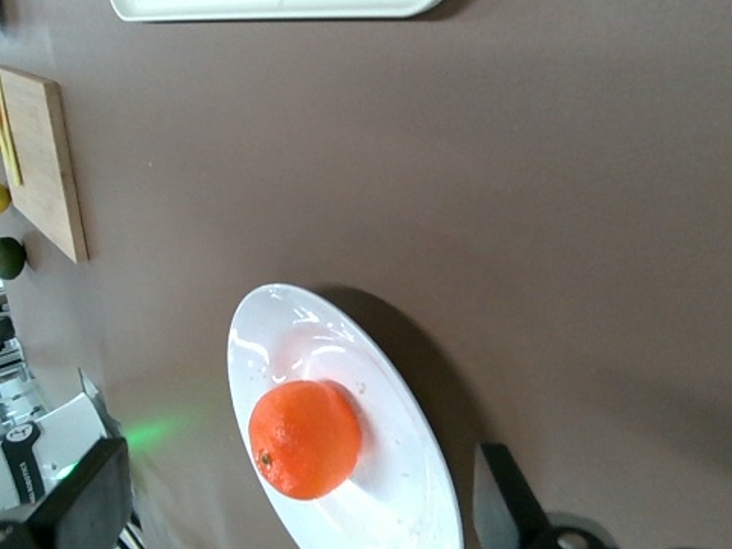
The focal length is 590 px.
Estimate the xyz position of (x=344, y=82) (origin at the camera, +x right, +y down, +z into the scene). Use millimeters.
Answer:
(-12, -104, 314)

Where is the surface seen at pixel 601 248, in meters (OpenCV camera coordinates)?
(0.093, -0.010, 0.234)

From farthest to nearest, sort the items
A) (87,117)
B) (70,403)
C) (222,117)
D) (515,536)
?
(70,403)
(87,117)
(222,117)
(515,536)

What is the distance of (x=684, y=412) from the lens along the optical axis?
0.229 m

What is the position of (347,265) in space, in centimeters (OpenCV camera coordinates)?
(-1.1, -0.6, 35.8)

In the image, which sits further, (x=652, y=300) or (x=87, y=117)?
(x=87, y=117)

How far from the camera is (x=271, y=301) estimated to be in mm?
378

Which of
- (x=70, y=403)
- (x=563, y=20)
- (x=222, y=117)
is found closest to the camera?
(x=563, y=20)

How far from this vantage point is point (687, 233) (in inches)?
8.20

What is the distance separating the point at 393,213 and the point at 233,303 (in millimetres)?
220

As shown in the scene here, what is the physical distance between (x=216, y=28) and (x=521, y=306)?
10.94 inches

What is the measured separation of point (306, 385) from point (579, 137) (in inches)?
9.17

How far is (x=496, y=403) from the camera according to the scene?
0.300 m

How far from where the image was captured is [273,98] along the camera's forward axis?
36.5cm

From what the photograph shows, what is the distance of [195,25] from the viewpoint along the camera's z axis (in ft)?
1.342

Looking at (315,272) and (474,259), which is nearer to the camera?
(474,259)

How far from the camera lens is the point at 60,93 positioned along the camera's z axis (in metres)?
0.675

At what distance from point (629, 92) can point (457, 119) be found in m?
0.078

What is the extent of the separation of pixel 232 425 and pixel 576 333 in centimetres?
39.5

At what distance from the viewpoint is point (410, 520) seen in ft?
1.229

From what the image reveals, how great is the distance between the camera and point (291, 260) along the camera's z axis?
404 mm

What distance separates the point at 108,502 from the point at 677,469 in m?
0.209
